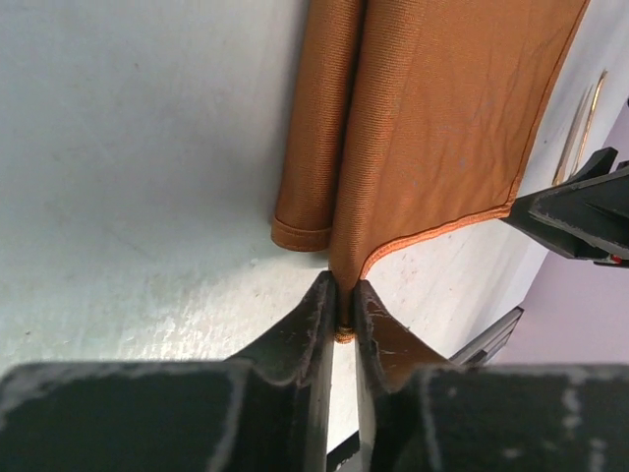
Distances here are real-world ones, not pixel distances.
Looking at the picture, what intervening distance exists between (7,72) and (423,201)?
160mm

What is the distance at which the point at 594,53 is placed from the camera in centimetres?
35.2

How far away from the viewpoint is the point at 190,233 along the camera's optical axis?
4.75 inches

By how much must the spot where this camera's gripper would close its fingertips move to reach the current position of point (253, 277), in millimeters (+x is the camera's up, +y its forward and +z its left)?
(4, 1, 32)

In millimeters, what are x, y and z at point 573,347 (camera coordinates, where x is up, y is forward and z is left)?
(-200, 715, -463)

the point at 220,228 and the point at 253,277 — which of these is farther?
the point at 253,277

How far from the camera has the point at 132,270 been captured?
11.3 centimetres

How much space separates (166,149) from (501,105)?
0.630 ft

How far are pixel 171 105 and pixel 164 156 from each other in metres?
0.012

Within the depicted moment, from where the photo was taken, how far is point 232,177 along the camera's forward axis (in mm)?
122

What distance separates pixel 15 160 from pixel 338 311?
9.2cm

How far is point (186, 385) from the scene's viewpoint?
35 millimetres

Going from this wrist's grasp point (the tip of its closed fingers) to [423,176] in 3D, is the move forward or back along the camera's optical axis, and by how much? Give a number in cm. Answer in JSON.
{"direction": "forward", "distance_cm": 4.0}

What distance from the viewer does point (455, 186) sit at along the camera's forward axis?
0.716 feet

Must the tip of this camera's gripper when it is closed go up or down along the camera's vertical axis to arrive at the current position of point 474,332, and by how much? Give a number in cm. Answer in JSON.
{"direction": "down", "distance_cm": 10.2}

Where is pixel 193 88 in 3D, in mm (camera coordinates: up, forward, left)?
(34, 102, 28)

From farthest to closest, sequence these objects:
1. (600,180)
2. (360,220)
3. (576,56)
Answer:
(576,56), (600,180), (360,220)

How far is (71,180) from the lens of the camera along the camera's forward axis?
0.301ft

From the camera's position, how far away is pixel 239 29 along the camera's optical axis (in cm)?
10.3

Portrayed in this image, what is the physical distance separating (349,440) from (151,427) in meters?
0.319

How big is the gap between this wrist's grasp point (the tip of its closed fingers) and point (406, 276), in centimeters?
11.8

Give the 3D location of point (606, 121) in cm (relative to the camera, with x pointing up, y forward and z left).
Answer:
(15.9, 55.1, -40.5)

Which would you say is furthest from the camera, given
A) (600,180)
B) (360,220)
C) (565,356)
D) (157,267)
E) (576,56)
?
(565,356)

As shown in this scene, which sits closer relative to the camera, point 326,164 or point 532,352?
point 326,164

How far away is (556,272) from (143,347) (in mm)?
771

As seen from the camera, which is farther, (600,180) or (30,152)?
(600,180)

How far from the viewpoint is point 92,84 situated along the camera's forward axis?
0.086m
